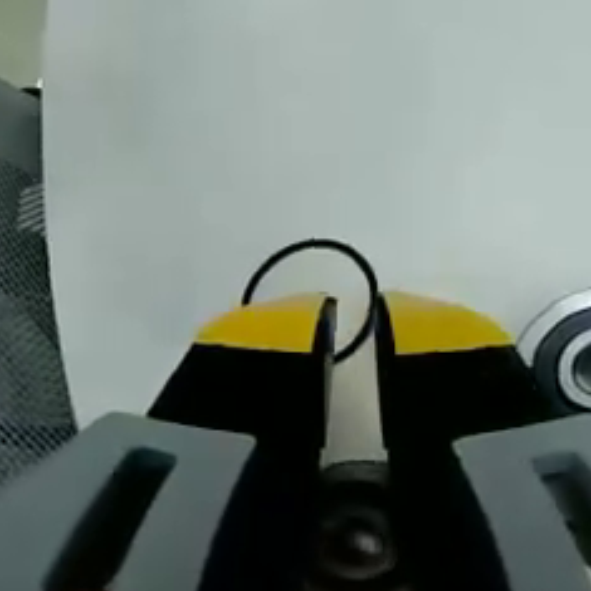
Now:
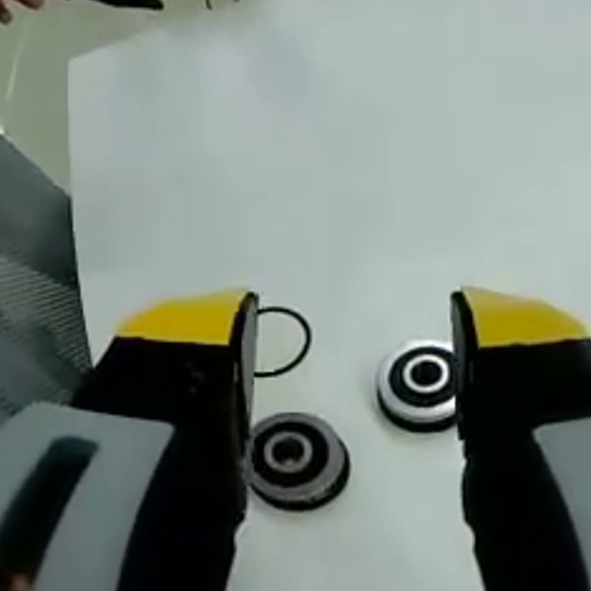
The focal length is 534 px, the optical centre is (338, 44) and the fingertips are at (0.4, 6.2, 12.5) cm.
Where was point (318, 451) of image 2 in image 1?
[389, 548]
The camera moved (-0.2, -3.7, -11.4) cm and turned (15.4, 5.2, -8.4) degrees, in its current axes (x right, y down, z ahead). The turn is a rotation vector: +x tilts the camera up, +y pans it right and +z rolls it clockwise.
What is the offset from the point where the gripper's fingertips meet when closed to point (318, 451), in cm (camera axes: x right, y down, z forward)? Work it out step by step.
Same point in image 1: (389, 548)
Lens distortion: too large to triangulate
Estimated depth ≈ 16.3 cm
Right of the camera ≈ -0.8 cm
Down from the camera ≈ 15.8 cm
Offset = (right, down, depth) - fingertips = (-0.8, 15.8, 16.3) - (0.4, 6.2, 12.5) = (-1.2, 9.6, 3.8) cm
Between the fingers? no
